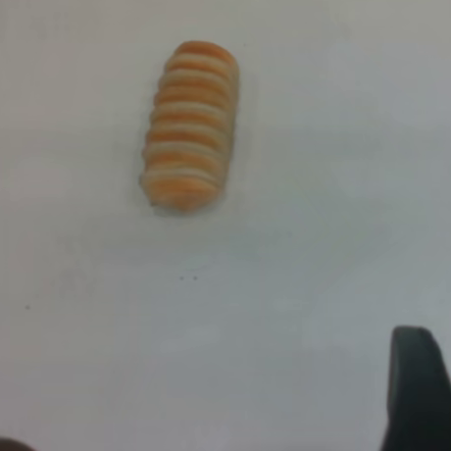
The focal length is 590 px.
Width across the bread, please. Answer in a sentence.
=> Side to side, the width of the bread is about 6.3cm.
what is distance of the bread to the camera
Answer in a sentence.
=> The bread sits 43.7cm from the camera.
